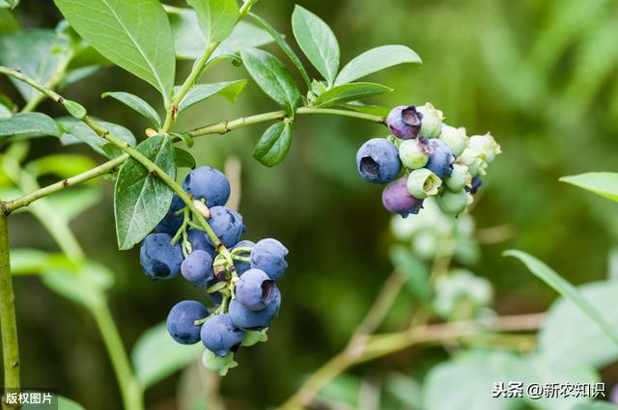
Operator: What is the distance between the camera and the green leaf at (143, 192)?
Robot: Approx. 29.3 cm.
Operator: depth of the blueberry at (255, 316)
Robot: Approx. 28.4 cm.
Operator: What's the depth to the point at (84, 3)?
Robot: Approx. 29.4 cm.
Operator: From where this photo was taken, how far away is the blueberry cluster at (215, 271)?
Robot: Approx. 28.8 cm.
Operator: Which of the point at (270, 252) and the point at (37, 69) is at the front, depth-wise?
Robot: The point at (270, 252).
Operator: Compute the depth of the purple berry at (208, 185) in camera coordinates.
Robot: Approx. 30.4 cm.
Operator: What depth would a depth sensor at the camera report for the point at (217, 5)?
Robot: Approx. 30.0 cm.
